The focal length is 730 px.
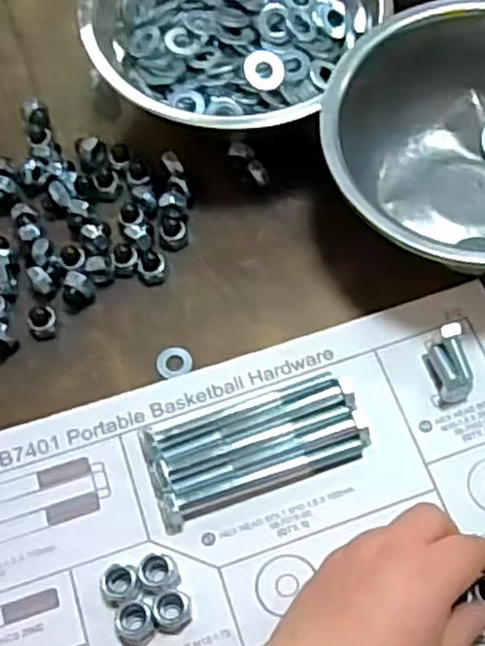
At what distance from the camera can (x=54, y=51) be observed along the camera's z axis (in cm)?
55.7

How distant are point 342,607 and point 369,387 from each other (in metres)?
0.15

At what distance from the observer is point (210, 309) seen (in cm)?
43.8

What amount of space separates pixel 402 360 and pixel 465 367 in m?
0.04

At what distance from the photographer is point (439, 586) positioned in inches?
10.90

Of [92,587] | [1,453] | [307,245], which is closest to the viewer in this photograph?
[92,587]

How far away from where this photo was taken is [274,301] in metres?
0.44

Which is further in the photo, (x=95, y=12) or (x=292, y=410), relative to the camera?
(x=95, y=12)

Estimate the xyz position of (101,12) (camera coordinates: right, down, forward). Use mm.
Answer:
(-84, -188, 487)

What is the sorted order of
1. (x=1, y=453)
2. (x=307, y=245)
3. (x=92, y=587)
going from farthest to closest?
(x=307, y=245) → (x=1, y=453) → (x=92, y=587)

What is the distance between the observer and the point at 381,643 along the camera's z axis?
0.863 feet

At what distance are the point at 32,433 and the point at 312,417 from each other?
15.2 cm

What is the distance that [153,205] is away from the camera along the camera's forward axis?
18.36 inches

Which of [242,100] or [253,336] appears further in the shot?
[242,100]

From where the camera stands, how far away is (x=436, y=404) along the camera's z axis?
38.6cm

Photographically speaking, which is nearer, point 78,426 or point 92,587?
point 92,587

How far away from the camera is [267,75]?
1.585 ft

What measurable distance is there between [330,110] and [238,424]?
182 millimetres

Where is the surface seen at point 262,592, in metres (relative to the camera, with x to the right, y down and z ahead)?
(0.009, 0.132, 0.346)

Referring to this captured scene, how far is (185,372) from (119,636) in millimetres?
146

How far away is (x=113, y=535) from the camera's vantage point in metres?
0.37

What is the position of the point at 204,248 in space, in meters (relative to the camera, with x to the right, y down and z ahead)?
(-0.022, -0.044, 0.460)
